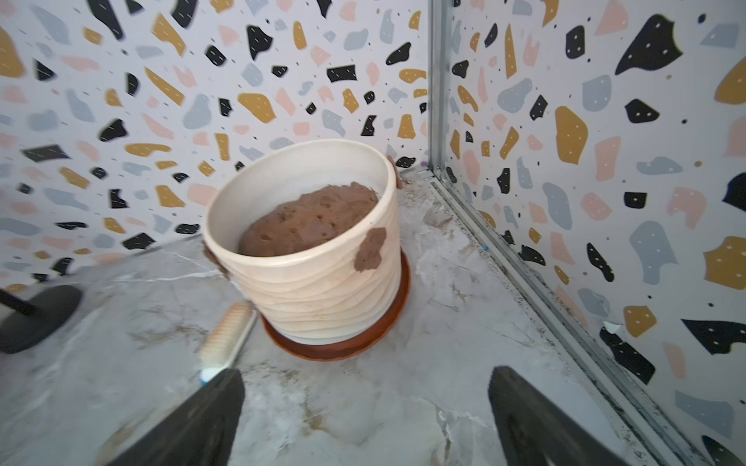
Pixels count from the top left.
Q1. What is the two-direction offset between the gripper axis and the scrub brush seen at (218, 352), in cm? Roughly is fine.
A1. 18 cm to the left / 17 cm down

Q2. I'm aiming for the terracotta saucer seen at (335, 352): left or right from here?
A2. left

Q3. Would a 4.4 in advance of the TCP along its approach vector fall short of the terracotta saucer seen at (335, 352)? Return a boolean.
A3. true

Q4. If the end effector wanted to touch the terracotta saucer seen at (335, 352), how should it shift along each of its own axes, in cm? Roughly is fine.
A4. 4 cm to the left / 16 cm down / 15 cm forward

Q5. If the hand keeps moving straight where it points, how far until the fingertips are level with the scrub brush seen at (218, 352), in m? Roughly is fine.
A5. 0.16 m

